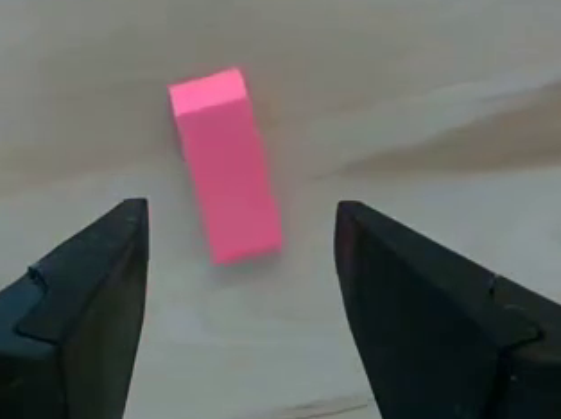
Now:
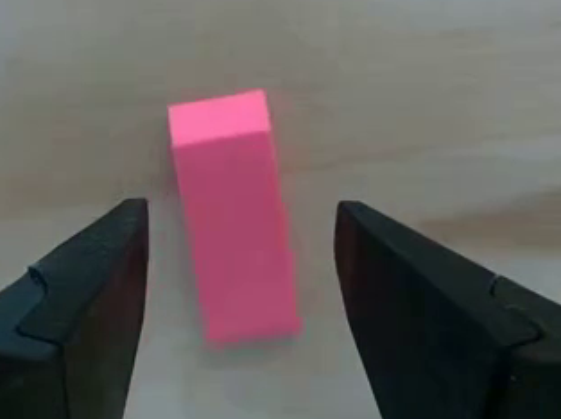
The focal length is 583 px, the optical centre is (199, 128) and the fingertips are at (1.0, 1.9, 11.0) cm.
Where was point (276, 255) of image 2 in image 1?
[262, 189]
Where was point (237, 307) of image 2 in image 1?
[234, 232]
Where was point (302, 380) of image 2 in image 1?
[292, 290]
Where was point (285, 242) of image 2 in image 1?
[268, 179]
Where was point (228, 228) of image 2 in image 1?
[222, 172]
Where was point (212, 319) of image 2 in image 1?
[217, 245]
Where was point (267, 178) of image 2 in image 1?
[251, 133]
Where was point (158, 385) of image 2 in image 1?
[177, 306]
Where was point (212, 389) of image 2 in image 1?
[222, 303]
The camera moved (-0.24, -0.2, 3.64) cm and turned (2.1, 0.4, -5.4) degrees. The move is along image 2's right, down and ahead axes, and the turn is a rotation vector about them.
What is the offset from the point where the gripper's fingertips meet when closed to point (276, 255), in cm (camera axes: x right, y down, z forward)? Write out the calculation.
Same point in image 1: (262, 189)
Lens distortion: small
Corrected for the turn = (262, 189) rotated by (-2.1, -0.4, 5.4) degrees = (251, 216)
Shift in y = 216 - 255 = -39 px
Pixels from centre = 216 - 128 = 88 px
Depth = (focal length × move down - pixels from centre × move ahead) / shift = (583 × (-0.2) - 88 × 3.64) / (-39) = (-116.6 - 320.32) / (-39) = -436.92 / (-39) = 11.2 cm
Right of the camera = (x - centre x) × depth / focal length = (276 - 199) × 11.2 / 583 = 1.5 cm
Down from the camera = (y - centre y) × depth / focal length = (255 - 128) × 11.2 / 583 = 2.4 cm
Offset = (right, down, depth) - fingertips = (1.5, 2.4, 11.2) - (1.0, 1.9, 11.0) = (0.5, 0.5, 0.2) cm
Between the fingers? yes
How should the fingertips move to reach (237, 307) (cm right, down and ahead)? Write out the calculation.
Same point in image 1: (234, 232)
Lens distortion: small
Corrected for the turn = (234, 232) rotated by (-2.1, -0.4, 5.4) degrees = (219, 257)
Shift in y = 257 - 307 = -50 px
Pixels from centre = 257 - 128 = 129 px
Depth = (focal length × move down - pixels from centre × move ahead) / shift = (583 × (-0.2) - 129 × 3.64) / (-50) = (-116.6 - 469.56) / (-50) = -586.16 / (-50) = 11.7 cm
Right of the camera = (x - centre x) × depth / focal length = (237 - 199) × 11.7 / 583 = 0.8 cm
Down from the camera = (y - centre y) × depth / focal length = (307 - 128) × 11.7 / 583 = 3.6 cm
Offset = (right, down, depth) - fingertips = (0.8, 3.6, 11.7) - (1.0, 1.9, 11.0) = (-0.2, 1.7, 0.7) cm
Between the fingers? no
